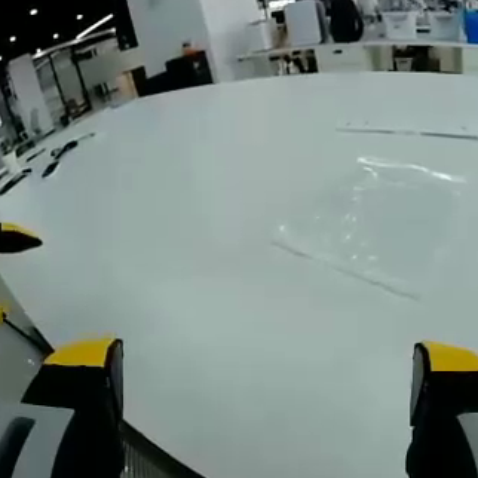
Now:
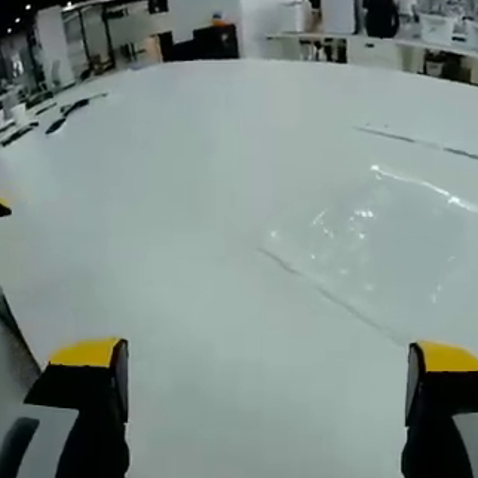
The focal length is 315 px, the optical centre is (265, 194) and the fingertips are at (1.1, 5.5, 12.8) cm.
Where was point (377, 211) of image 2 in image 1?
[369, 197]
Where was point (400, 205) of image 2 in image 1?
[389, 189]
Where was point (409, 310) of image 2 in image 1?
[414, 273]
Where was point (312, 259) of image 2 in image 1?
[318, 243]
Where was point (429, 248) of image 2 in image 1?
[422, 220]
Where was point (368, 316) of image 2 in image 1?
[378, 281]
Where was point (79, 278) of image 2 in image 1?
[109, 296]
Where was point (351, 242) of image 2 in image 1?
[350, 226]
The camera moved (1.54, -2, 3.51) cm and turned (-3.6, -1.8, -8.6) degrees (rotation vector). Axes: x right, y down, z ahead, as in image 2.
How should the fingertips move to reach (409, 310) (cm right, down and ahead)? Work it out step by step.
In image 1: (414, 273)
Lens distortion: too large to triangulate
Depth ≈ 22.5 cm
Right of the camera ≈ 11.8 cm
Down from the camera ≈ 9.5 cm
Offset = (right, down, depth) − fingertips = (11.8, 9.5, 22.5) − (1.1, 5.5, 12.8) = (10.7, 4.0, 9.7) cm
Is that point where the fingertips would close? no
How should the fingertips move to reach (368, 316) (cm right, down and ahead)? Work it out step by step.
In image 1: (378, 281)
Lens distortion: large, but it mostly cancels out here
Without the rotation = (378, 281) rotated by (3.6, 1.8, 8.6) degrees = (374, 277)
Parallax in y = 277 − 316 = -39 px
Pixels from centre = 277 − 194 = 83 px
Depth = (focal length × move down − pixels from centre × move ahead) / parallax = (315 × (-2) − 83 × 3.51) / (-39) = (-630 − 291.33) / (-39) = -921.33 / (-39) = 23.6 cm
Right of the camera ≈ 8.5 cm
Down from the camera ≈ 10.2 cm
Offset = (right, down, depth) − fingertips = (8.5, 10.2, 23.6) − (1.1, 5.5, 12.8) = (7.4, 4.7, 10.8) cm
Is that point where the fingertips would close? no
